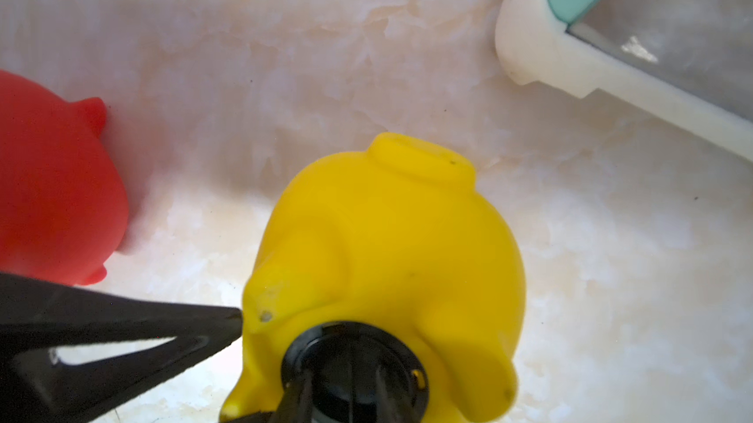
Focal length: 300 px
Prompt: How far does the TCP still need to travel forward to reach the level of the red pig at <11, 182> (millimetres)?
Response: 55 millimetres.

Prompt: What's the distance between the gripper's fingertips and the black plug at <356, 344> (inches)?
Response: 0.7 inches.

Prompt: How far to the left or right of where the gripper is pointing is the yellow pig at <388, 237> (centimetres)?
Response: Right 1.2 centimetres.

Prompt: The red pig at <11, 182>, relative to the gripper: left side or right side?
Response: Left.

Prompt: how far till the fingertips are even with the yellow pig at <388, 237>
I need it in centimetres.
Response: 0.9 centimetres.

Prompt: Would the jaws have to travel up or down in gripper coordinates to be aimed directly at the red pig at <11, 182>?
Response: Up.

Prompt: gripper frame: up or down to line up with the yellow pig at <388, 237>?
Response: Up.

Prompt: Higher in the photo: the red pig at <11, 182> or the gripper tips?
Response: The red pig at <11, 182>.

